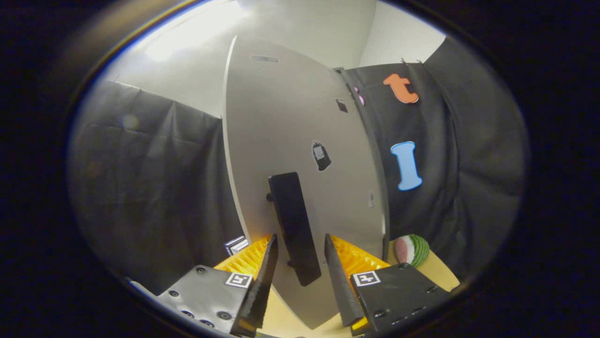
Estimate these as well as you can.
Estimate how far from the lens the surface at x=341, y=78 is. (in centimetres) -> 37.2
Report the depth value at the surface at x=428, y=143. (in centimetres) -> 66.4
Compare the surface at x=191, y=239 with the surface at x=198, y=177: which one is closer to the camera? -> surface at x=191, y=239
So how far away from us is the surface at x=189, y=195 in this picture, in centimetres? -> 72.9
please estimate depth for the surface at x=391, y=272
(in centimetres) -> 6.1
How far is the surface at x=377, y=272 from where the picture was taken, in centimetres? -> 6.6
